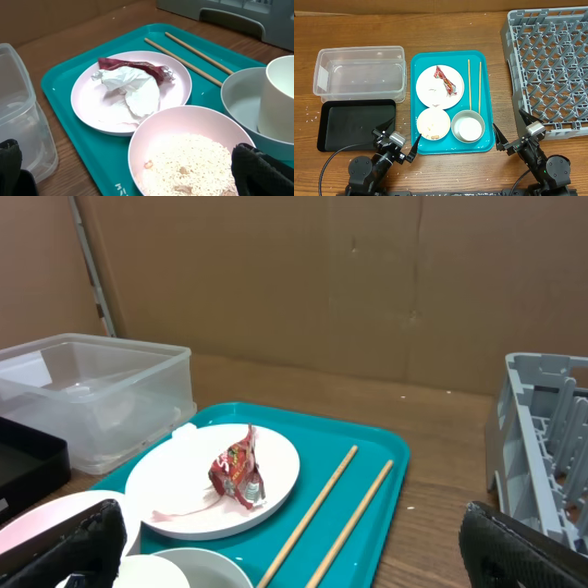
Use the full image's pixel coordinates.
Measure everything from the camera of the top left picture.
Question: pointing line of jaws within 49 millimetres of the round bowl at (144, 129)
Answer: no

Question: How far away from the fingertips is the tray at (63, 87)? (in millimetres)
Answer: approximately 324 millimetres

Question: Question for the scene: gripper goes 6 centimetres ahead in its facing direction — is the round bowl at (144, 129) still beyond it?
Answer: yes

